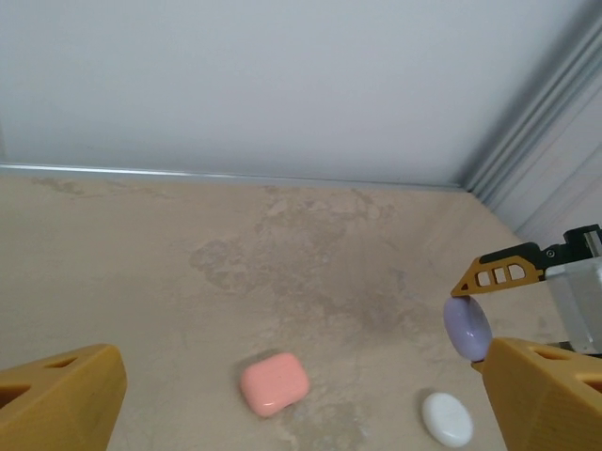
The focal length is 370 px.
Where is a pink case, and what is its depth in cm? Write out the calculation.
Position in the image: (275, 382)
Edge pixels: (245, 398), (303, 369)
Span in the image = sqrt((303 - 245)^2 + (398 - 369)^2) = 65 px
Physical span ≈ 5.9 cm
Depth = focal length * physical span / span in the image = 370 * 5.9 / 65 = 33.6 cm
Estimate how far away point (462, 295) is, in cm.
27.2
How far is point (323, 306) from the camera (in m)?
0.431
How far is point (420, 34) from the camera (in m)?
0.600
